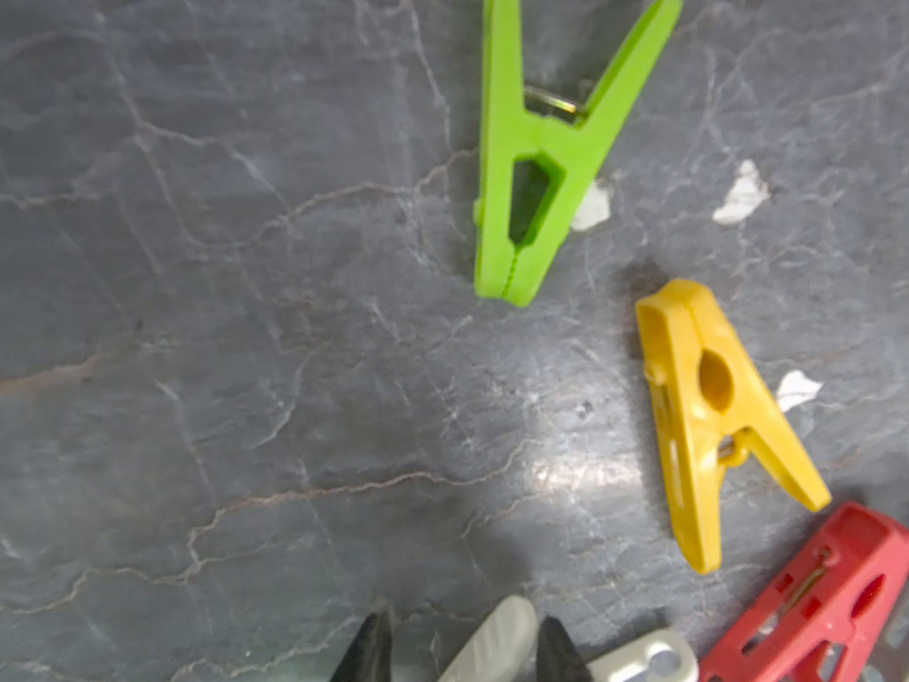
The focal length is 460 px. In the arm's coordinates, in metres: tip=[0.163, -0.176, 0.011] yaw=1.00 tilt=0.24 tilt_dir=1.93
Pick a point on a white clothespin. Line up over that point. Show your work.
White clothespin: pixel (473, 674)
Going straight down, the gripper lands at: (455, 613)
Gap right in the picture: about 0.003 m
Gap up in the picture: about -0.010 m
Picture right, in the arm's axes = (cos(yaw), sin(yaw)) = (cos(1.00), sin(1.00)) = (0.540, 0.841)
Picture up, in the arm's axes = (-sin(yaw), cos(yaw)) = (-0.841, 0.540)
Move = gap right * picture right + gap up * picture up = 0.003 * (0.540, 0.841) + (-0.010) * (-0.841, 0.540) = (0.010, -0.003) m
New position = tip + move = (0.163, -0.176) + (0.010, -0.003) = (0.173, -0.179) m
Length of the move = sqrt(0.010^2 + (-0.003)^2) = 0.010 m
Already lined up (within 0.02 m)? 0.010 < 0.02, so yes
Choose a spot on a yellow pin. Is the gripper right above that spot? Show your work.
Yellow pin: pixel (706, 425)
Going straight down, the gripper lands at: (455, 613)
Gap right in the picture: about 0.044 m
Gap up in the picture: about 0.045 m
Picture right, in the arm's axes = (cos(yaw), sin(yaw)) = (cos(1.00), sin(1.00)) = (0.540, 0.841)
Picture up, in the arm's axes = (-sin(yaw), cos(yaw)) = (-0.841, 0.540)
Move = gap right * picture right + gap up * picture up = 0.044 * (0.540, 0.841) + 0.045 * (-0.841, 0.540) = (-0.014, 0.061) m
New position = tip + move = (0.163, -0.176) + (-0.014, 0.061) = (0.149, -0.115) m
Length of the move = sqrt((-0.014)^2 + 0.061^2) = 0.063 m
Lined up (within 0.02 m)? 0.063 >= 0.02, so no
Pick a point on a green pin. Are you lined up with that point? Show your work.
Green pin: pixel (536, 157)
Going straight down, the gripper lands at: (455, 613)
Gap right in the picture: about 0.011 m
Gap up in the picture: about 0.086 m
Picture right, in the arm's axes = (cos(yaw), sin(yaw)) = (cos(1.00), sin(1.00)) = (0.540, 0.841)
Picture up, in the arm's axes = (-sin(yaw), cos(yaw)) = (-0.841, 0.540)
Move = gap right * picture right + gap up * picture up = 0.011 * (0.540, 0.841) + 0.086 * (-0.841, 0.540) = (-0.066, 0.056) m
New position = tip + move = (0.163, -0.176) + (-0.066, 0.056) = (0.097, -0.120) m
Length of the move = sqrt((-0.066)^2 + 0.056^2) = 0.087 m
Lined up (within 0.02 m)? 0.087 >= 0.02, so no
